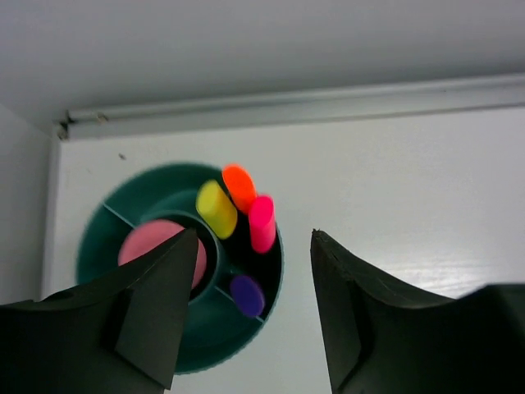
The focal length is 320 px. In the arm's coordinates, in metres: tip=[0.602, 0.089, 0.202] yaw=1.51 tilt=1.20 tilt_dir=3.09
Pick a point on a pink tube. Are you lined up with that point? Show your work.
Pink tube: at (150, 237)
Going straight down, the gripper lands at: (257, 261)
Offset right in the picture ~ -0.055 m
Offset up in the picture ~ 0.005 m
Picture right, in the arm's axes = (cos(yaw), sin(yaw)) = (cos(1.51), sin(1.51)) = (0.061, 0.998)
Picture up, in the arm's axes = (-sin(yaw), cos(yaw)) = (-0.998, 0.061)
Move = offset right * picture right + offset up * picture up = -0.055 * (0.061, 0.998) + 0.005 * (-0.998, 0.061) = (-0.008, -0.055) m
Goal = tip + move = (0.602, 0.089) + (-0.008, -0.055) = (0.594, 0.034) m
Length of the move = sqrt((-0.008)**2 + (-0.055)**2) = 0.056 m
Lined up (within 0.02 m)? 0.056 >= 0.02, so no
